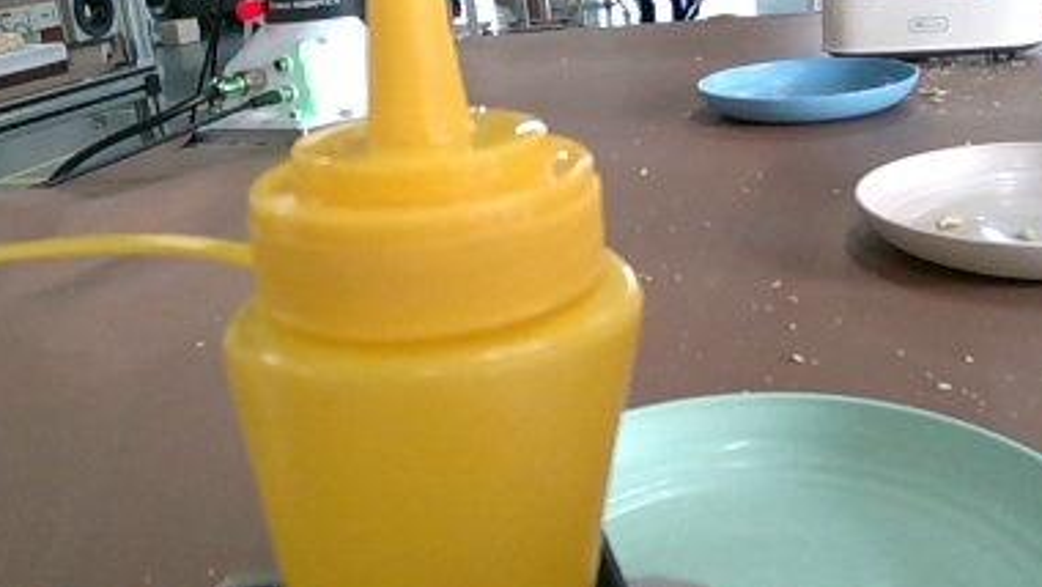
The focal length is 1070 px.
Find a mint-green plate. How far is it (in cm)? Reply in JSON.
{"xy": [796, 503], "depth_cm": 34.2}
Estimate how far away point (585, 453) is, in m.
0.104
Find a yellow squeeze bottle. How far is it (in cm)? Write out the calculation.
Location: (431, 349)
Endpoints: (240, 314), (627, 377)
Size in the image = sqrt((627 - 240)^2 + (377 - 314)^2) = 392 px
Real size ≈ 3.8 cm
Distance from the camera = focal length * real size / size in the image = 1070 * 3.8 / 392 = 10.4 cm
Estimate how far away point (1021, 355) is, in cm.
44.3
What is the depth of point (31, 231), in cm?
79.9
